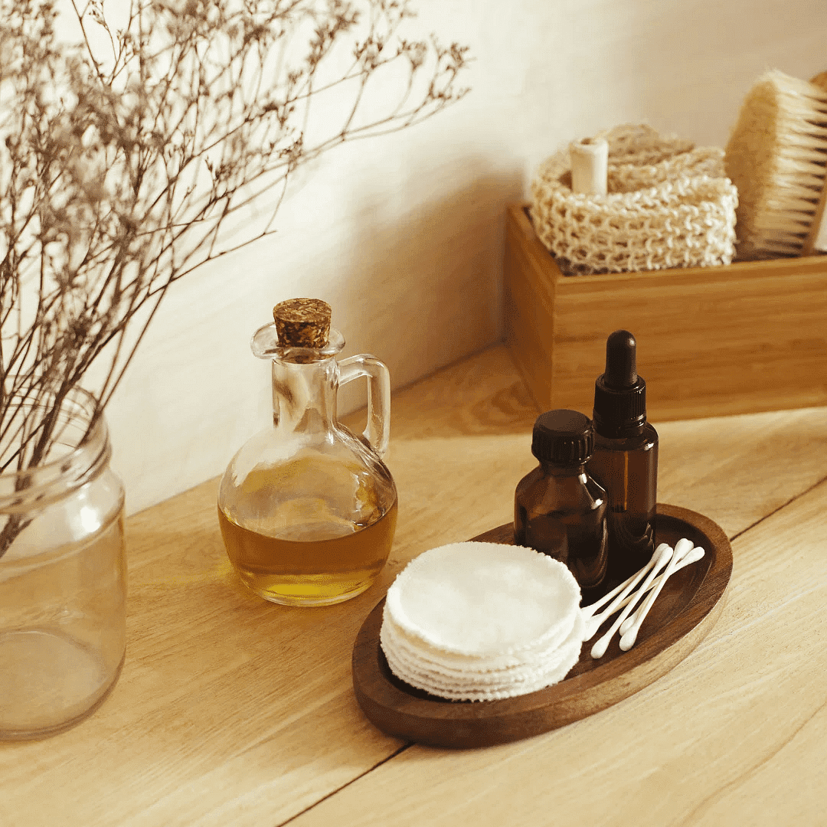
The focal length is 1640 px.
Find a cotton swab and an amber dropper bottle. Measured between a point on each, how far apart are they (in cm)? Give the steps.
Cotton swab: pixel (632, 603), depth ≈ 74.3 cm
Amber dropper bottle: pixel (624, 459), depth ≈ 76.5 cm
Difference across the image ≈ 6.5 cm
Depth difference = 76.5 - 74.3 = 2.2 cm
Straight-line distance = sqrt(difference across the image^2 + depth difference^2) = sqrt(6.5^2 + 2.2^2) = 6.9 cm
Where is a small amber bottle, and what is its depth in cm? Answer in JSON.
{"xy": [564, 499], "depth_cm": 74.4}
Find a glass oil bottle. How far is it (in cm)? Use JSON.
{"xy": [310, 472], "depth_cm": 77.0}
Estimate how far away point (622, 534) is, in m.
0.772
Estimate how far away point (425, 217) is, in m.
0.943
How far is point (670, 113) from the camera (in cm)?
105.4
